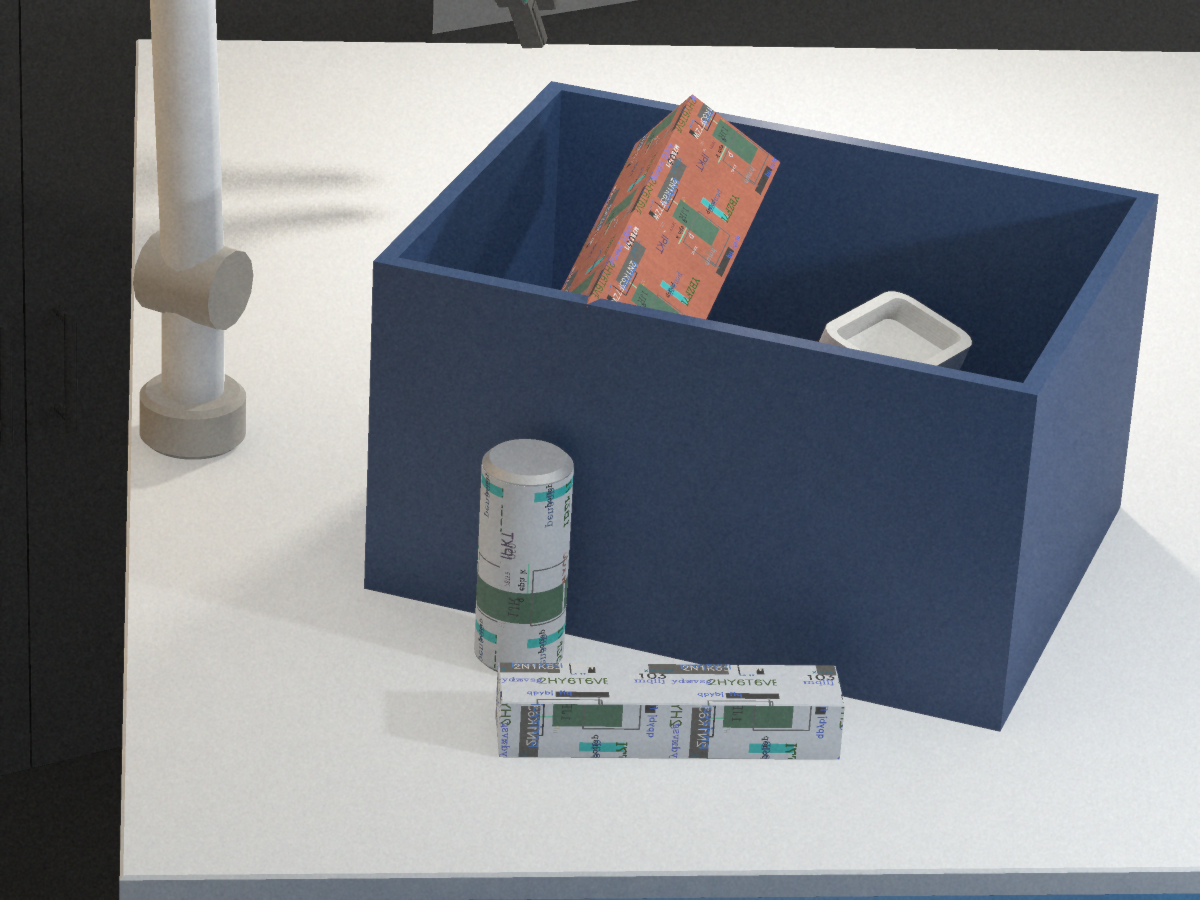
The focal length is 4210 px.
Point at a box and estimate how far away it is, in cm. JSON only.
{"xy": [675, 215], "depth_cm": 248.4}
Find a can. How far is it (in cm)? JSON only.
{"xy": [523, 553], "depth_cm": 243.0}
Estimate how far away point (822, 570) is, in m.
2.44
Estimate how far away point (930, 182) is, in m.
2.63
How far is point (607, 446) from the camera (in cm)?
245.3
